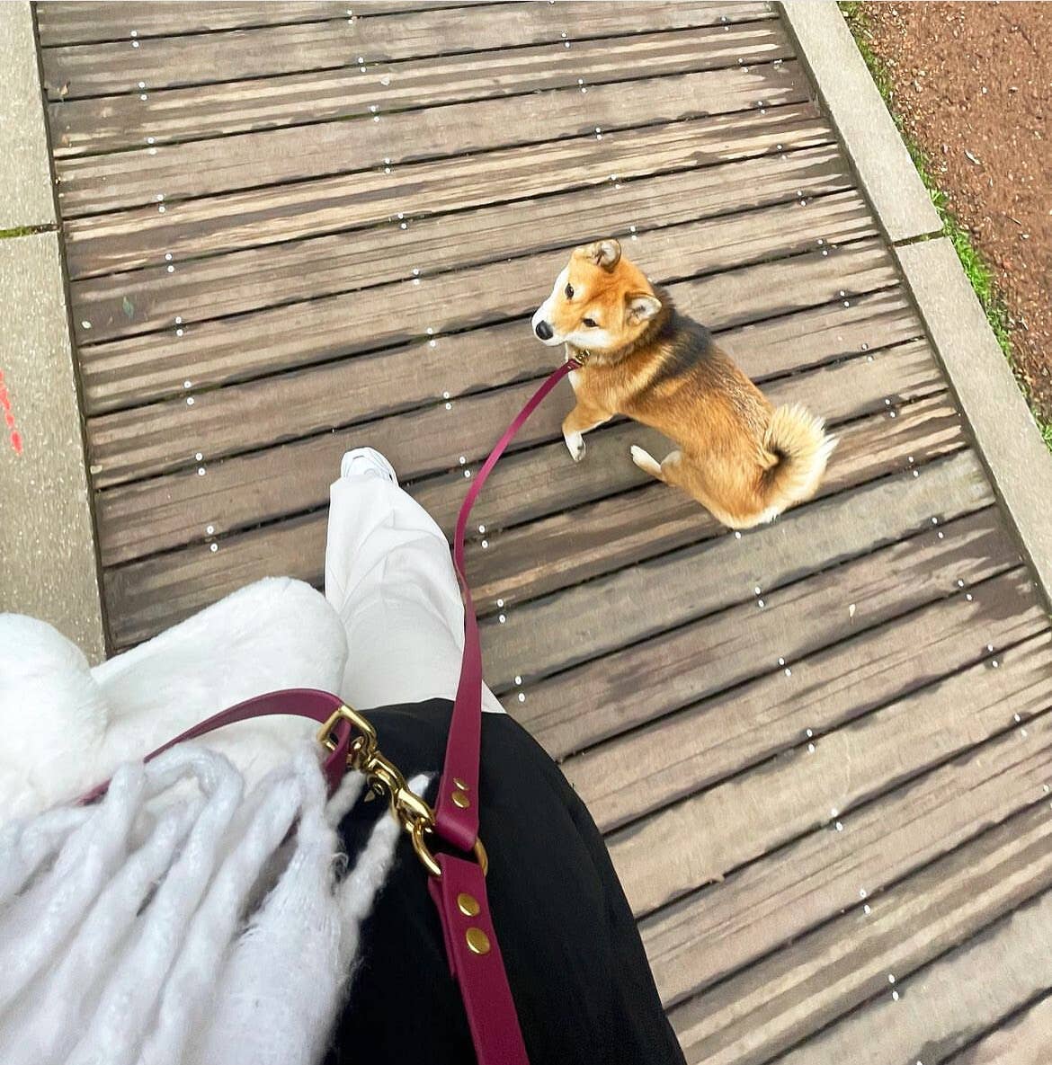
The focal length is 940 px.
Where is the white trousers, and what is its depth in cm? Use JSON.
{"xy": [394, 597], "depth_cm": 108.5}
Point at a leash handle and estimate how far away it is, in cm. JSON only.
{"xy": [266, 709], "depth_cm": 64.8}
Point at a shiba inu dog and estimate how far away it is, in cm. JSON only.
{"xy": [676, 393], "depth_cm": 126.3}
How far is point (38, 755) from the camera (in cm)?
59.9
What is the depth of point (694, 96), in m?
1.644
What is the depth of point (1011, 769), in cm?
138.4
